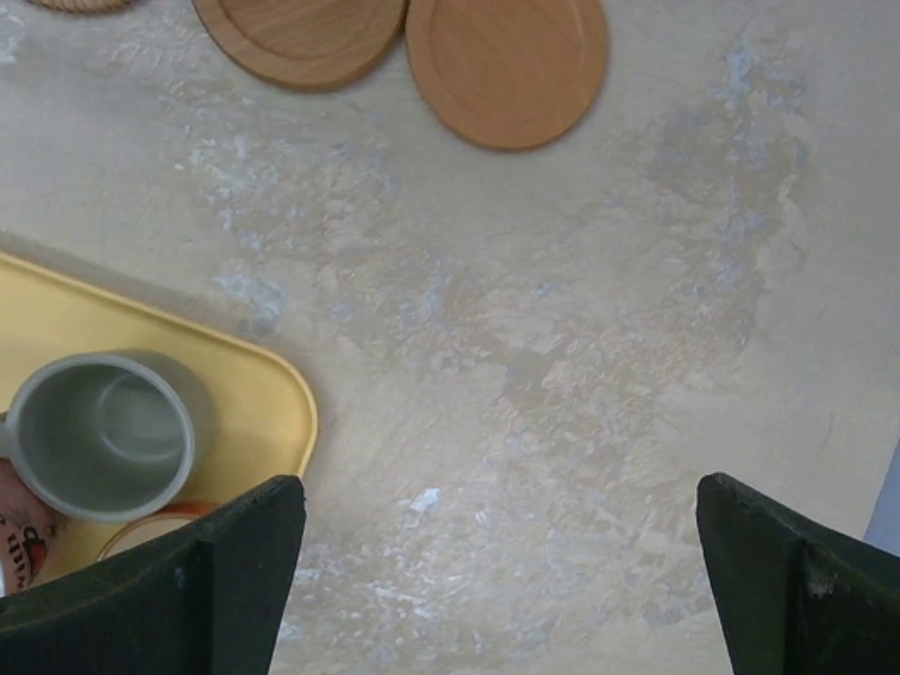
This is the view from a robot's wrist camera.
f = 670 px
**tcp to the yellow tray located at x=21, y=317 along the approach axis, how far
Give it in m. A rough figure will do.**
Only counting the approach direction, the yellow tray located at x=21, y=317 is forward of the fingertip plane by 0.13 metres.

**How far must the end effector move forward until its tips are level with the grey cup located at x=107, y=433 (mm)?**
Counting only the direction the gripper points, the grey cup located at x=107, y=433 is ahead of the jaw tips by 96 millimetres.

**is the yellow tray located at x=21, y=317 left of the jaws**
Yes

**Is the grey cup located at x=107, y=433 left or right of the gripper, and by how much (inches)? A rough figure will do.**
Measured sideways from the fingers, the position of the grey cup located at x=107, y=433 is 7 inches to the left.

